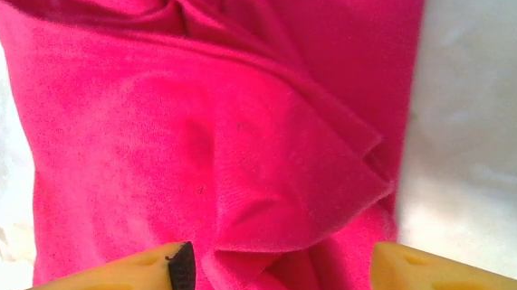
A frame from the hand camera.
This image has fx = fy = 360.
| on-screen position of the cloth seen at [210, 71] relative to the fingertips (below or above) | above |
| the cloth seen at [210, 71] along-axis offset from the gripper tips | 0.048 m |
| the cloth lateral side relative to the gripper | left |
